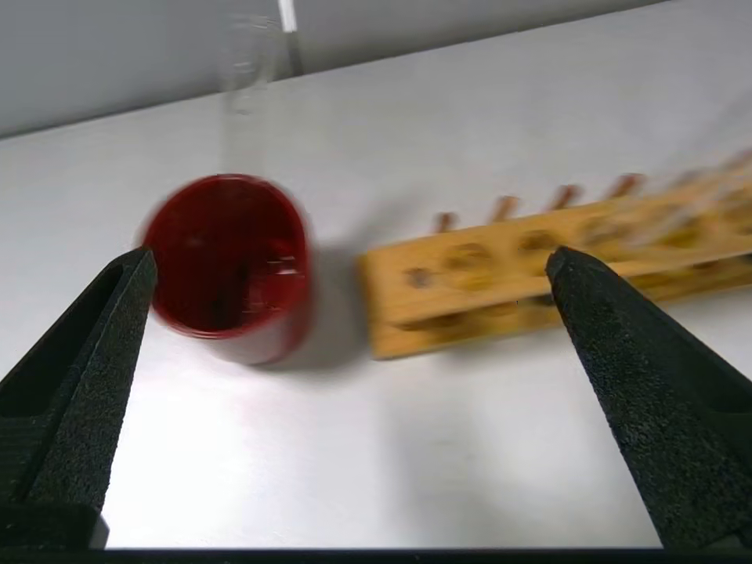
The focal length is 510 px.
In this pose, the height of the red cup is 90 millimetres.
